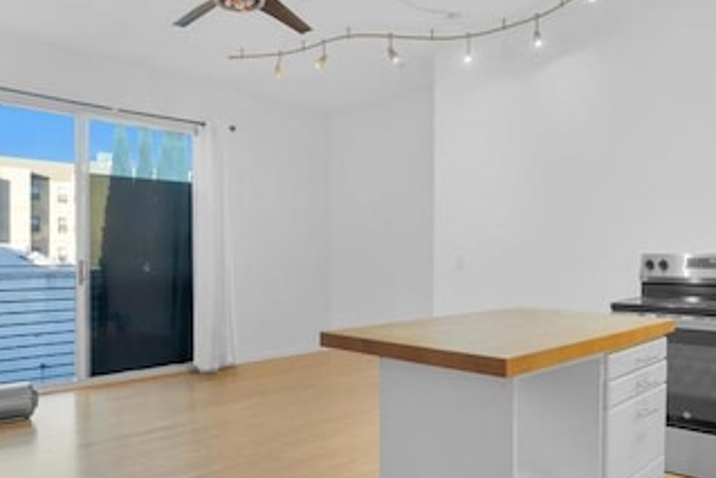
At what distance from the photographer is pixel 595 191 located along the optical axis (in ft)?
13.9

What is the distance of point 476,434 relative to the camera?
5.29 feet

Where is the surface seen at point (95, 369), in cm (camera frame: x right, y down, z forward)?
(-236, 116, 499)

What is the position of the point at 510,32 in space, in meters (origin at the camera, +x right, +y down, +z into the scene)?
(1.09, -1.52, 4.66)

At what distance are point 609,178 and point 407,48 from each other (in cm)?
199

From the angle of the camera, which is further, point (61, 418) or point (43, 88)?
point (43, 88)

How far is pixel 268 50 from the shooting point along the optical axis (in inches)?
199

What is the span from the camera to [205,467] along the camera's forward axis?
3060 millimetres

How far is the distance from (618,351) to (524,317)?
368 mm

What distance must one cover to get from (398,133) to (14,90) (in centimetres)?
389

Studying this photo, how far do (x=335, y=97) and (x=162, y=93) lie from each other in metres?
1.98

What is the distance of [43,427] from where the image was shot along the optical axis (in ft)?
12.1

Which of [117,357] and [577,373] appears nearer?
[577,373]

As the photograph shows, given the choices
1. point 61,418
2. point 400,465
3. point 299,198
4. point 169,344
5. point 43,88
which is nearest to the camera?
point 400,465

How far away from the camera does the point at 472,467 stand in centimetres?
162

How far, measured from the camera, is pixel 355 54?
529 cm

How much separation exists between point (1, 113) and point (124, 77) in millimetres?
1108

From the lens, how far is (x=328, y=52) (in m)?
5.17

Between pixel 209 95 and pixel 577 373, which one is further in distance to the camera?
pixel 209 95

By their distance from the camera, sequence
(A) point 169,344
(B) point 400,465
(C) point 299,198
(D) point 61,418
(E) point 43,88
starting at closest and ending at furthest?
(B) point 400,465 → (D) point 61,418 → (E) point 43,88 → (A) point 169,344 → (C) point 299,198

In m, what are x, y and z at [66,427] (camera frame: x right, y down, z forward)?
(-1.95, 1.26, 3.69)

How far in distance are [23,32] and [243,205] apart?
2.65m

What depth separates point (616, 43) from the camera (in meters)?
4.18
